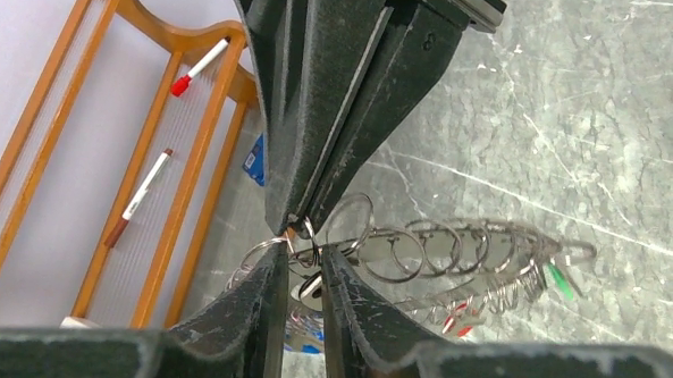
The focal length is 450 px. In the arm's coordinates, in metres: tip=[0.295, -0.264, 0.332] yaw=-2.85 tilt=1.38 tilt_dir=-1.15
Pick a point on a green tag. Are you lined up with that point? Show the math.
Green tag: at (561, 280)
Going straight down, the gripper lands at: (524, 357)
Gap right in the image ≈ 0.043 m
Gap up in the image ≈ 0.058 m
Image right, in the arm's axes = (cos(yaw), sin(yaw)) = (cos(-2.85), sin(-2.85)) = (-0.958, -0.287)
Image up, in the arm's axes = (-sin(yaw), cos(yaw)) = (0.287, -0.958)
Move = gap right × image right + gap up × image up = 0.043 × (-0.958, -0.287) + 0.058 × (0.287, -0.958) = (-0.025, -0.068) m
Target = tip + move = (0.295, -0.264) + (-0.025, -0.068) = (0.270, -0.332) m
Length of the move = √((-0.025)² + (-0.068)²) = 0.072 m
Lined up (within 0.02 m)? 0.072 ≥ 0.02, so no
